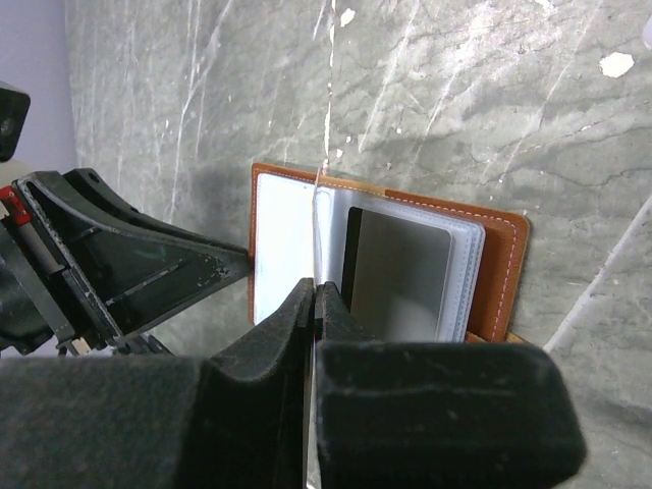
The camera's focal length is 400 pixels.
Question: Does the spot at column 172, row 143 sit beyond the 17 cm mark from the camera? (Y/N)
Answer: Y

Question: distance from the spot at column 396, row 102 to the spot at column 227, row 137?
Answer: around 13.7 cm

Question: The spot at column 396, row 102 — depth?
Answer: around 16.5 cm

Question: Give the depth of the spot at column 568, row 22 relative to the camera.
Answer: around 11.8 cm

